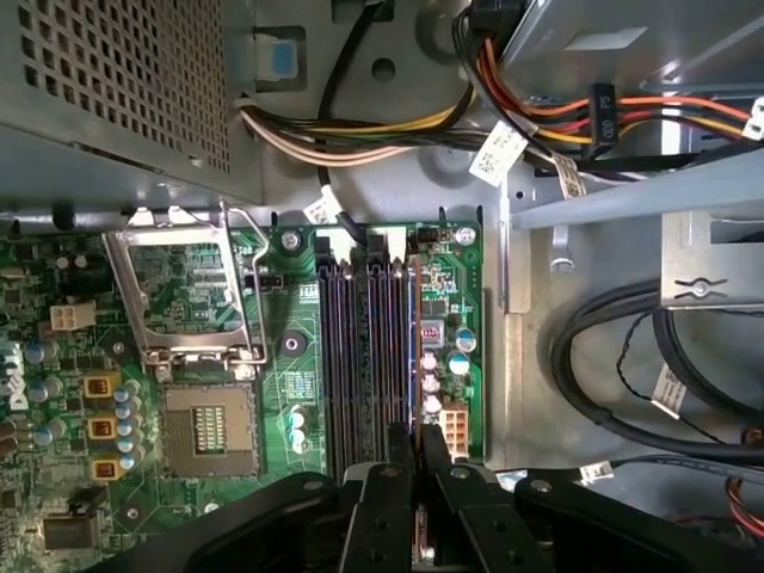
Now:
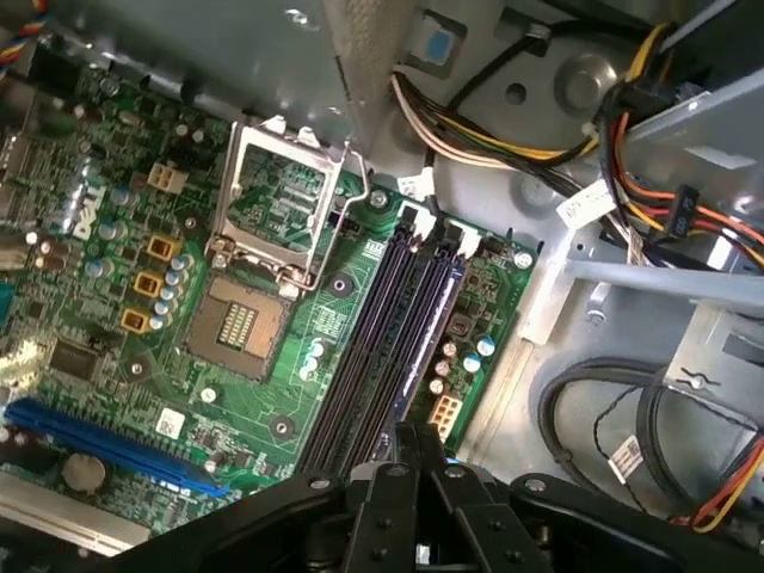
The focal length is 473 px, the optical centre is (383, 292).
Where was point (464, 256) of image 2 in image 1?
[399, 260]
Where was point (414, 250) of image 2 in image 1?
[348, 276]
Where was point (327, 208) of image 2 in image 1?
[236, 275]
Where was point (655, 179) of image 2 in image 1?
[565, 90]
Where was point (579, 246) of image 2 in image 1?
[518, 194]
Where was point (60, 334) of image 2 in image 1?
[43, 513]
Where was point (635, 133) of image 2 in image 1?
[507, 55]
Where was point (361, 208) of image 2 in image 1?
[277, 257]
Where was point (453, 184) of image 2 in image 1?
[362, 190]
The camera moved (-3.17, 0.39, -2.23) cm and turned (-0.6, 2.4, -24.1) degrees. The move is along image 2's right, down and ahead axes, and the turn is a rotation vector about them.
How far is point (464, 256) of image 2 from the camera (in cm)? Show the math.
In image 1: (399, 260)
Lens distortion: small
With the camera's turn undone = (399, 260) rotated by (0.6, -2.4, 24.1) degrees = (392, 260)
Shift in x = 392 - 464 = -72 px
Pixels from centre = 392 - 383 = 9 px
Depth = (focal length · move right - pixels from centre · move ahead) / shift = (473 · (-3.17) - 9 · (-2.23)) / (-72) = (-1499.41 - (-20.07)) / (-72) = -1479.34 / (-72) = 20.5 cm
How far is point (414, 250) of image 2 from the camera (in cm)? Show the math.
In image 1: (348, 276)
Lens distortion: small
With the camera's turn undone = (348, 276) rotated by (0.6, -2.4, 24.1) degrees = (339, 254)
Shift in x = 339 - 414 = -75 px
Pixels from centre = 339 - 383 = -44 px
Depth = (focal length · move right - pixels from centre · move ahead) / shift = (473 · (-3.17) - (-44) · (-2.23)) / (-75) = (-1499.41 - 98.12) / (-75) = -1597.53 / (-75) = 21.3 cm
